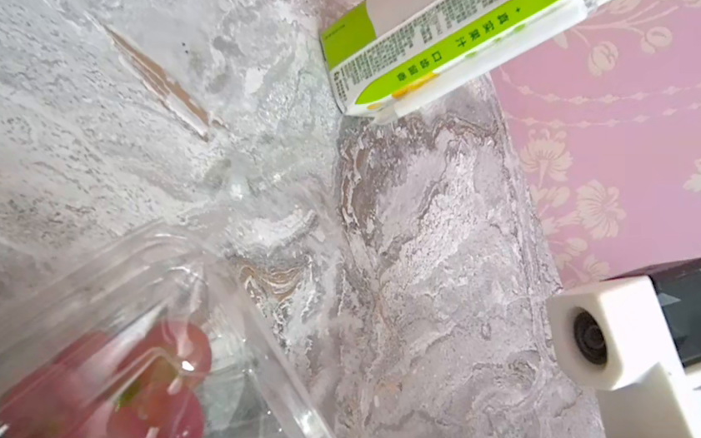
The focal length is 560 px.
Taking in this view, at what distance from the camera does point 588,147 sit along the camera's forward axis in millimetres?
525

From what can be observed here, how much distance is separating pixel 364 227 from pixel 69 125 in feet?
0.50

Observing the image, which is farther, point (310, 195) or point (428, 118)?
point (428, 118)

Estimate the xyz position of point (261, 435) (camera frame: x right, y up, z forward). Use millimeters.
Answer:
(-35, -80, 211)

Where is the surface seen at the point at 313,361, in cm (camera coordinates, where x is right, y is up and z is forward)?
(-1.7, -6.0, 24.3)

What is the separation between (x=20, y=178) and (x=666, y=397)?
0.21 m

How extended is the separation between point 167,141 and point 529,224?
0.33m

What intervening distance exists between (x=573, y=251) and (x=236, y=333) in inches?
16.77

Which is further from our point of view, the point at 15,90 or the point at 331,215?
the point at 331,215

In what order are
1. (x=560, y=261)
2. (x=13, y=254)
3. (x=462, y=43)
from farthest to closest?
1. (x=560, y=261)
2. (x=462, y=43)
3. (x=13, y=254)

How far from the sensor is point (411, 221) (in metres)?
0.33

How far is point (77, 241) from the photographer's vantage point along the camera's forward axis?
0.588 ft

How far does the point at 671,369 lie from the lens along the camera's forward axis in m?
0.18

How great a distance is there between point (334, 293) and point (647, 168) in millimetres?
362

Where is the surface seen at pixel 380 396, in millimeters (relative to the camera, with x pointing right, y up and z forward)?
(14, -84, 270)

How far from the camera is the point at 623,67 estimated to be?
1.635ft

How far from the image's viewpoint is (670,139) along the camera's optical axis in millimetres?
491

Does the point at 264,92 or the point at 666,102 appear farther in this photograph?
the point at 666,102

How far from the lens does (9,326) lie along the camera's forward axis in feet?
0.51

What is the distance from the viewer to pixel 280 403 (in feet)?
0.73

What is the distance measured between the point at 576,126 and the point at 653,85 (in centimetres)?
6.5

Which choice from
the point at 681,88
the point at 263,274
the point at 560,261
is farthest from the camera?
the point at 560,261

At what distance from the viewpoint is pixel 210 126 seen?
23.6 cm
